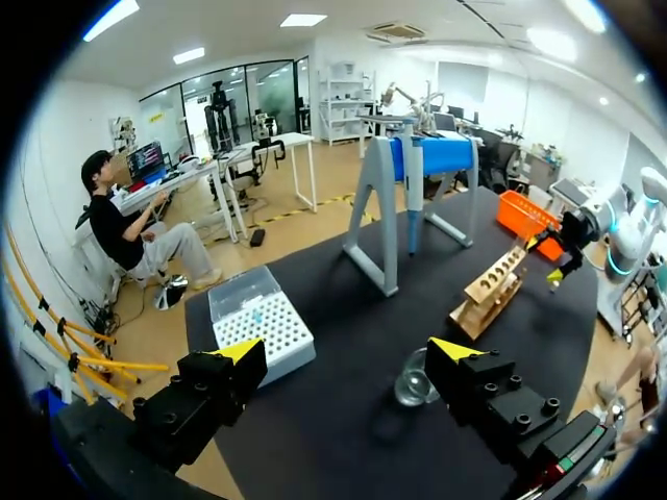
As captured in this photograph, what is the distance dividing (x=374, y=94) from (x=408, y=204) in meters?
5.087

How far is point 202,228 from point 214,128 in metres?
1.357

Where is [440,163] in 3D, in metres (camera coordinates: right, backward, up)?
(0.179, -0.359, 0.183)

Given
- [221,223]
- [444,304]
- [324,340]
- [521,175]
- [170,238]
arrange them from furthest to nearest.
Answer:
[521,175], [221,223], [170,238], [444,304], [324,340]

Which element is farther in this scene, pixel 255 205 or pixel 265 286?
pixel 255 205

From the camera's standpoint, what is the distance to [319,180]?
270.2 cm

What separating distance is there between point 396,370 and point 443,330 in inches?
4.56

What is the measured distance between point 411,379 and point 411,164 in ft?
1.030

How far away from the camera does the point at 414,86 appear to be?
13.770 feet

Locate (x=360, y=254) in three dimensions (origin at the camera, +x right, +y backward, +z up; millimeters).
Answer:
(33, -484, 13)

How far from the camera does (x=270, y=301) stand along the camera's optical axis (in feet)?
1.073

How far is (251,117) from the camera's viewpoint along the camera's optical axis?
418.6cm

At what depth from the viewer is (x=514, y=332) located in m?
0.332

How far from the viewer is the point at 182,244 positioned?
3.824 ft

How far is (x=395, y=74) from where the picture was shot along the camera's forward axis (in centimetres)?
382.2

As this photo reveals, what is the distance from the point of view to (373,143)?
0.949ft

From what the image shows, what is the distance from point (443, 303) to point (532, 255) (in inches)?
16.02

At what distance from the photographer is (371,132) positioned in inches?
177.42

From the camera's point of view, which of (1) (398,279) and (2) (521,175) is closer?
(1) (398,279)

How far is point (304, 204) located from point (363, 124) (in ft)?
6.352

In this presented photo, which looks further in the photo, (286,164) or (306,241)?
(286,164)

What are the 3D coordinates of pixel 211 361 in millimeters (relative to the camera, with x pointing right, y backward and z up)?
(-53, -70, -40)

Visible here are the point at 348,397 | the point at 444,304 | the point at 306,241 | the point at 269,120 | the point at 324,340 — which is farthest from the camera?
the point at 306,241
